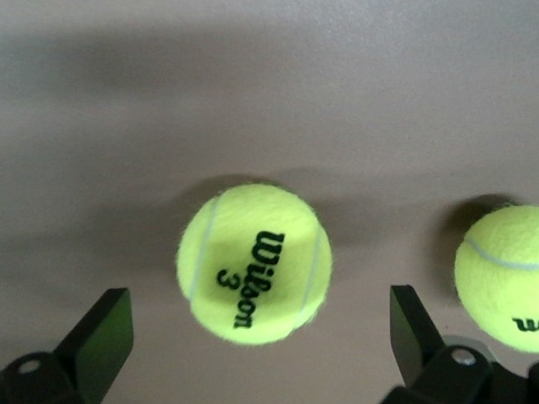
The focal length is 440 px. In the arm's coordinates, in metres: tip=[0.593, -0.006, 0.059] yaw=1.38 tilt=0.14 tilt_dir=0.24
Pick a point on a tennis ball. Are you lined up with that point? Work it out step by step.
Tennis ball: pixel (254, 255)
Spot straight below the gripper: (261, 295)
Gap right in the image ≈ -0.002 m
Gap up in the image ≈ 0.015 m
Image right, in the arm's axes = (cos(yaw), sin(yaw)) = (cos(1.38), sin(1.38)) = (0.190, 0.982)
Image up, in the arm's axes = (-sin(yaw), cos(yaw)) = (-0.982, 0.190)
Move = gap right × image right + gap up × image up = -0.002 × (0.190, 0.982) + 0.015 × (-0.982, 0.190) = (-0.015, 0.001) m
Goal = tip + move = (0.593, -0.006) + (-0.015, 0.001) = (0.578, -0.005) m
Length of the move = √((-0.015)² + 0.001²) = 0.015 m
Lined up (within 0.02 m)? 0.015 < 0.02, so yes
